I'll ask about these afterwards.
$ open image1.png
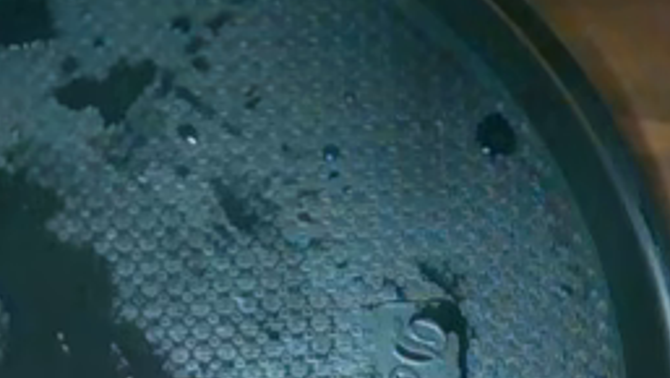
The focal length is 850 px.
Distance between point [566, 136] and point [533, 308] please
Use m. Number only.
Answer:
0.051
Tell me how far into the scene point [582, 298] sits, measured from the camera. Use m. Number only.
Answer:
0.243
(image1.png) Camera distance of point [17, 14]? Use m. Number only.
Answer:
0.255
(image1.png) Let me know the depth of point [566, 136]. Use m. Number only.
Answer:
0.239
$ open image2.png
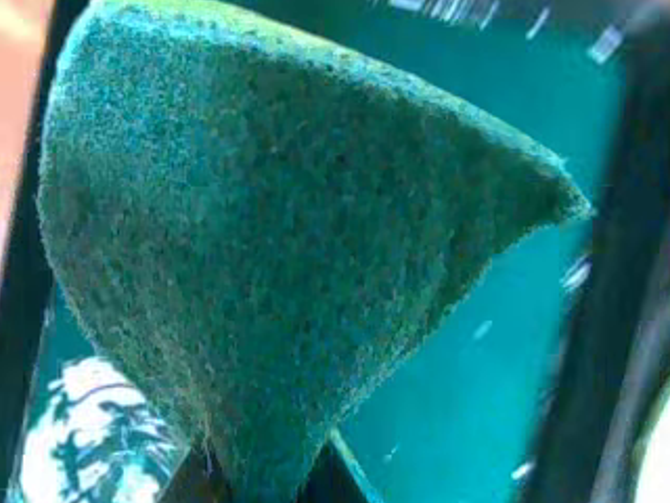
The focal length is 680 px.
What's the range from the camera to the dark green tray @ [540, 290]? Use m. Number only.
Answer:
0.241
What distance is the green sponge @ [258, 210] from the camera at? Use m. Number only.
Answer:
0.077
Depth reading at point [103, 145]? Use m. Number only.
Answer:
0.083
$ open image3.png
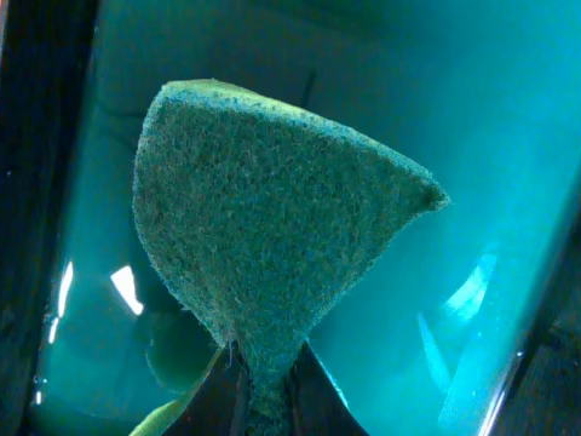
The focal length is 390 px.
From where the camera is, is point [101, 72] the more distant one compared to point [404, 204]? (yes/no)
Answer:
Yes.
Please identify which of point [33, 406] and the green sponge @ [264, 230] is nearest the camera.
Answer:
green sponge @ [264, 230]
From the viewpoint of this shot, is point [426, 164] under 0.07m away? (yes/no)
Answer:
No.
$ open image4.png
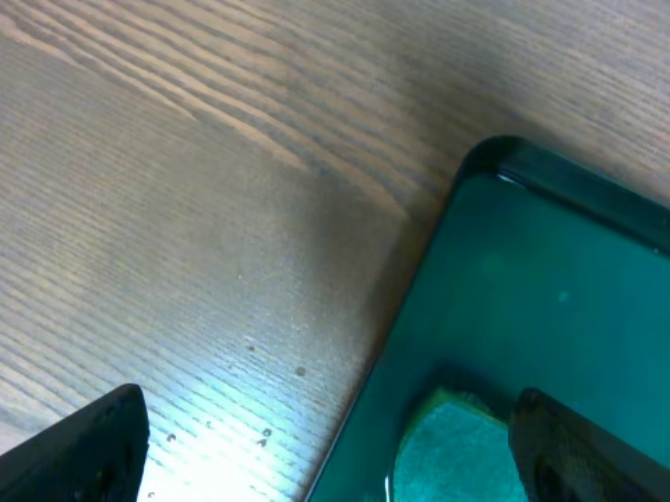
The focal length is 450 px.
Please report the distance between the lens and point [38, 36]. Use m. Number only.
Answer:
0.271
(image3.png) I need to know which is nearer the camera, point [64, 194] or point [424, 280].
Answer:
point [64, 194]
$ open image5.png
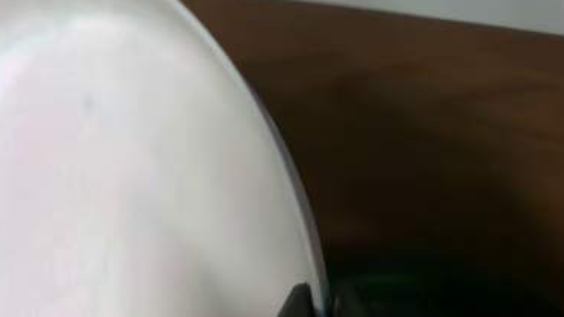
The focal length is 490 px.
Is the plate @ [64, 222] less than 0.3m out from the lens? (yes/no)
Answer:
Yes.
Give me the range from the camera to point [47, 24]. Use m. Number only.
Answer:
0.151
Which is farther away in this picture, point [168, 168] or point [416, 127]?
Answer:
point [416, 127]
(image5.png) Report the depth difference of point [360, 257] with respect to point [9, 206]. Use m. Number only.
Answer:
0.220
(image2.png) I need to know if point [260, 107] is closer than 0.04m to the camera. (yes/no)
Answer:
No.
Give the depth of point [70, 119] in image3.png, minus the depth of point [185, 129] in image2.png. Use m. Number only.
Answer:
0.030
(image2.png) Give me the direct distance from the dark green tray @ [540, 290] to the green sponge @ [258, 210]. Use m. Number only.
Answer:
0.182
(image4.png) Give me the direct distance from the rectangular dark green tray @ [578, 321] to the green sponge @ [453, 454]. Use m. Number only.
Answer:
0.104
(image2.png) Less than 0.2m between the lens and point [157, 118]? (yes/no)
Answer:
Yes.
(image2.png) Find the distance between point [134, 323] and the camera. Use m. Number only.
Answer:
0.085
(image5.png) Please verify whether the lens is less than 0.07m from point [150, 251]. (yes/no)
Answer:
No.
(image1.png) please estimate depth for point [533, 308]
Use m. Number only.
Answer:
0.243
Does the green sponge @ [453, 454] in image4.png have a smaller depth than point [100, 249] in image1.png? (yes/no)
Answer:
Yes.
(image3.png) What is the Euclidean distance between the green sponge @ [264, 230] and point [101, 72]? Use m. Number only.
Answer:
0.077
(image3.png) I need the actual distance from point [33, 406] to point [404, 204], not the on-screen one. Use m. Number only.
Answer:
0.136
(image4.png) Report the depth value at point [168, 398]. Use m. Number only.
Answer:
0.240
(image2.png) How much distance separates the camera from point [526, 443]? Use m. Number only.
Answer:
0.245
